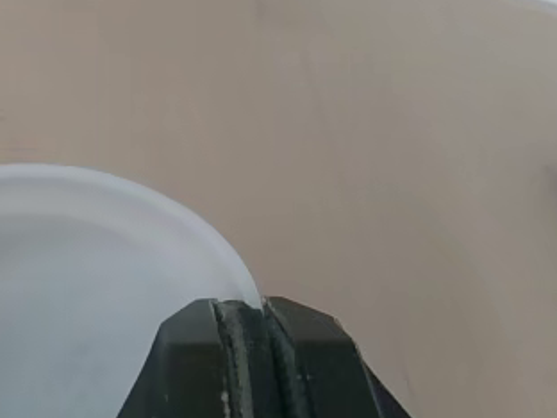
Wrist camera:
When the surface at (331, 52) and the surface at (470, 234) are compared by distance to the camera, the closer is the surface at (470, 234).
Relative to the camera, the surface at (2, 247) sits at a depth of 3.8 inches.
From the viewpoint of this photo, the surface at (190, 286) is 4.1 inches away.
From where the picture was taken, the surface at (95, 340) is about 4.0 inches away.
The surface at (232, 322) lies at roughly 3.3 inches from the camera.
The range from the camera to the surface at (122, 331) is 4.0 inches.
Measured point to point, the surface at (470, 234) and the surface at (2, 247) are 14.5 inches apart.
